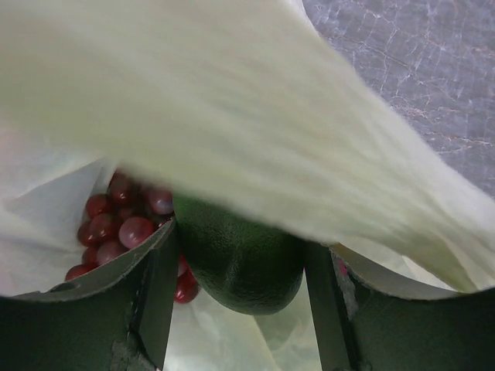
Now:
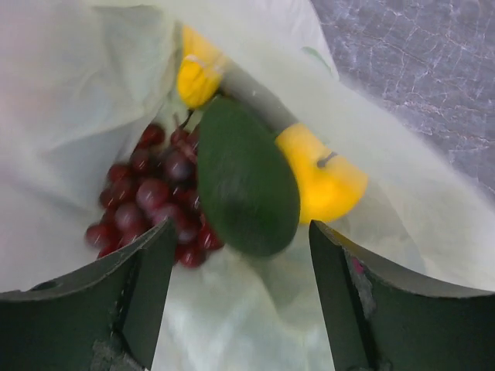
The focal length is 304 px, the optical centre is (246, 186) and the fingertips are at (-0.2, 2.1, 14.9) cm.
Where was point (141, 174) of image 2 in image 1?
[122, 206]
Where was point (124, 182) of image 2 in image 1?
[103, 218]
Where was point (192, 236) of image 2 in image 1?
[182, 272]
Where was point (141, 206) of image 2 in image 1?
[124, 245]
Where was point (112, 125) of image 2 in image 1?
[85, 162]
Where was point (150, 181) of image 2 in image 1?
[131, 218]
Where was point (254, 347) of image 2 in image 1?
out of view
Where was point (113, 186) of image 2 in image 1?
[91, 222]
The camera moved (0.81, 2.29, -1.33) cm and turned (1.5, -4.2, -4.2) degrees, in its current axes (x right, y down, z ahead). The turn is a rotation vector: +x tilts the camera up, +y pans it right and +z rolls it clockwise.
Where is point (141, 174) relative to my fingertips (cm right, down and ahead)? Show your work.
Same point in image 1: (122, 206)
Lens distortion: small
Corrected for the turn = (122, 206) rotated by (-1.5, 4.2, 4.2) degrees = (146, 205)
Disparity in y = 205 − 174 = 31 px
Pixels from centre = 205 − 186 = 19 px
Depth = (focal length × move down − pixels from centre × move ahead) / disparity = (304 × 2.29 − 19 × (-1.33)) / 31 = (696.16 − (-25.27)) / 31 = 721.43 / 31 = 23.3 cm
Right of the camera = (x − centre x) × depth / focal length = (141 − 246) × 23.3 / 304 = -8.0 cm
Down from the camera = (y − centre y) × depth / focal length = (174 − 186) × 23.3 / 304 = -0.9 cm
From the fingertips = (right, down, depth) − fingertips = (-8.0, -0.9, 23.3) − (-0.2, 2.1, 14.9) = (-7.8, -3.0, 8.4) cm
Between the fingers? no
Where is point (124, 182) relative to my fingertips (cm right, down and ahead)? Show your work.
Same point in image 1: (103, 218)
Lens distortion: small
Corrected for the turn = (103, 218) rotated by (-1.5, 4.2, 4.2) degrees = (127, 215)
Disparity in y = 215 − 182 = 33 px
Pixels from centre = 215 − 186 = 29 px
Depth = (focal length × move down − pixels from centre × move ahead) / disparity = (304 × 2.29 − 29 × (-1.33)) / 33 = (696.16 − (-38.57)) / 33 = 734.73 / 33 = 22.3 cm
Right of the camera = (x − centre x) × depth / focal length = (124 − 246) × 22.3 / 304 = -8.9 cm
Down from the camera = (y − centre y) × depth / focal length = (182 − 186) × 22.3 / 304 = -0.3 cm
From the fingertips = (right, down, depth) − fingertips = (-8.9, -0.3, 22.3) − (-0.2, 2.1, 14.9) = (-8.7, -2.4, 7.4) cm
Between the fingers? no
